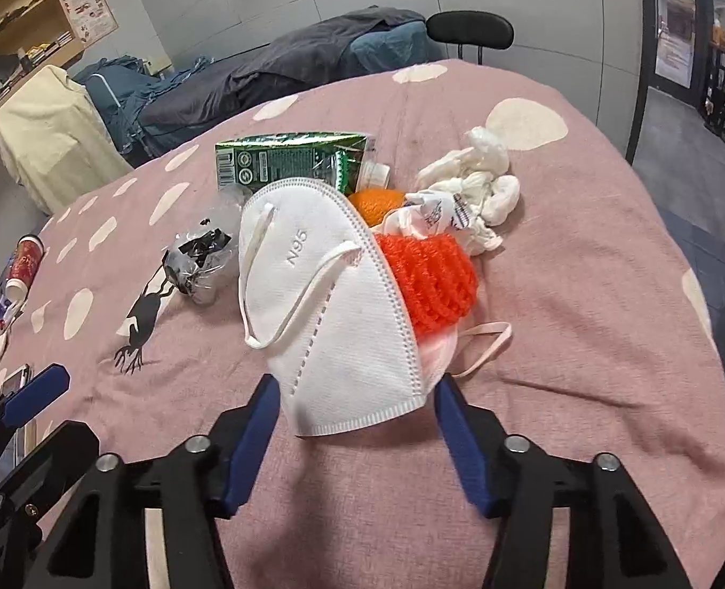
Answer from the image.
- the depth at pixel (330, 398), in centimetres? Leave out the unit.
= 12.3
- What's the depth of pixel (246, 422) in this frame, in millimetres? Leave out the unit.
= 86
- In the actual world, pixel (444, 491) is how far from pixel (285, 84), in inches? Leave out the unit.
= 35.0
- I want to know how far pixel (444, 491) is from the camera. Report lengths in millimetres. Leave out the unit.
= 101
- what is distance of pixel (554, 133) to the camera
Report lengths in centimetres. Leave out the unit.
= 19.7
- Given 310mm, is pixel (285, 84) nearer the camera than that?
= No.
